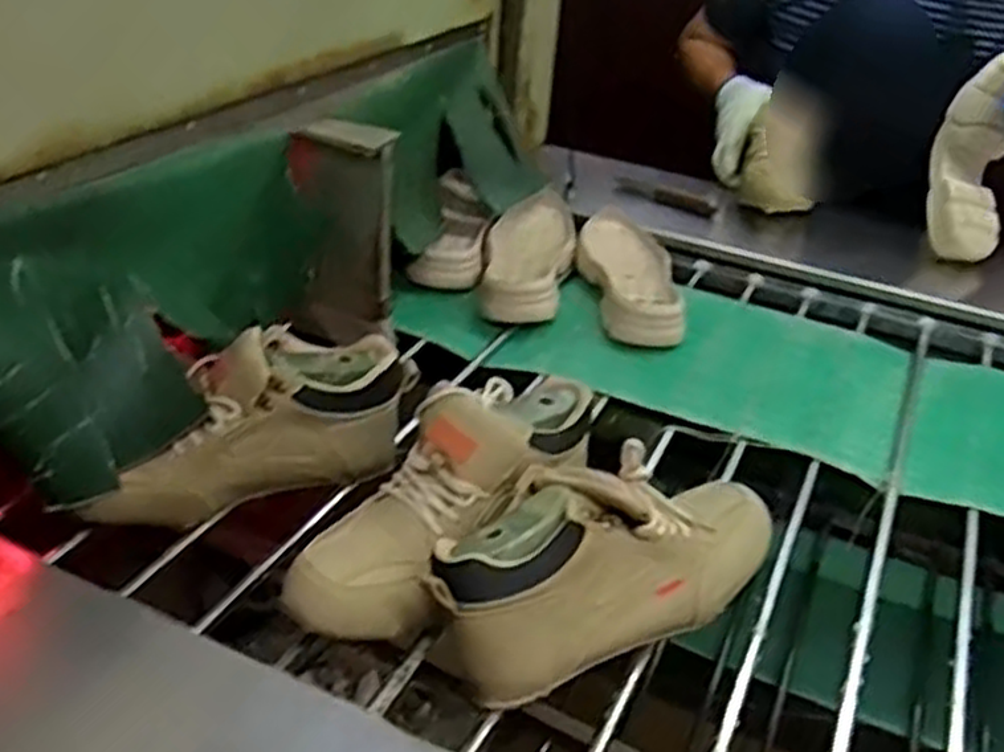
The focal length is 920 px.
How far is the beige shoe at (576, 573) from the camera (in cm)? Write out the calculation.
Edges: (431, 659), (769, 510)
Real size across the view ≈ 25.6 cm
Apparent size = √((769 − 431)² + (659 − 510)²) = 369 px
Depth = focal length × real size / apparent size = 920 × 25.6 / 369 = 63.8 cm
